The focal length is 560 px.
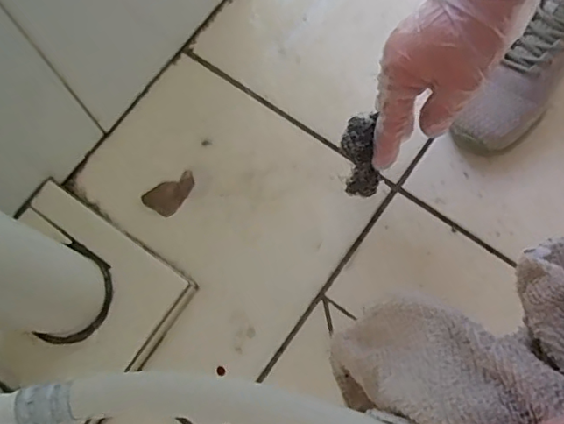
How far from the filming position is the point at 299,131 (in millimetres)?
590

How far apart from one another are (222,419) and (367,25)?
17.53 inches

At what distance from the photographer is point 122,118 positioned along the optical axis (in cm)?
59.7

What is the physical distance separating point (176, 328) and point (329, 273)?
0.158 m

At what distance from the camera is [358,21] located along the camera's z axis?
630 mm

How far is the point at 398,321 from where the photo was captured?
185mm

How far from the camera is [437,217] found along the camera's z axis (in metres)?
0.557

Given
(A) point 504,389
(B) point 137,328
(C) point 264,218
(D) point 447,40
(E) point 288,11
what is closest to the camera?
(A) point 504,389

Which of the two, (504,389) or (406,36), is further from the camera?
(406,36)

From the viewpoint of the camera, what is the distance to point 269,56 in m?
0.615

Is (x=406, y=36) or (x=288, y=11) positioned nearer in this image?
(x=406, y=36)

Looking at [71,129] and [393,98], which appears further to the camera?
[71,129]

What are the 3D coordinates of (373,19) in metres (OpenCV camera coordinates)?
(0.104, -0.219, 0.635)

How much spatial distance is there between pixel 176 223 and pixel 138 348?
0.129m

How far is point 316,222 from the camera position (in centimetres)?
56.1

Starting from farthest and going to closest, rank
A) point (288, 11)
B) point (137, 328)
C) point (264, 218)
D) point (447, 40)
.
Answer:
point (288, 11) → point (264, 218) → point (137, 328) → point (447, 40)

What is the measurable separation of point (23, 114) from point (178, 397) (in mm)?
339

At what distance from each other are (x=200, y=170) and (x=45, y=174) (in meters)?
0.206

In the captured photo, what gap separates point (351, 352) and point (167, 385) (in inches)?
14.26

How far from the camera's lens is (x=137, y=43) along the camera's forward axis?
0.570 m

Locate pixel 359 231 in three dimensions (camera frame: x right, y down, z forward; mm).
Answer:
(77, 20, 554)

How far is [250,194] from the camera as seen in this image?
57.2 cm

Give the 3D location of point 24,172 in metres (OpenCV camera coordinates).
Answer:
(-0.294, -0.045, 0.635)
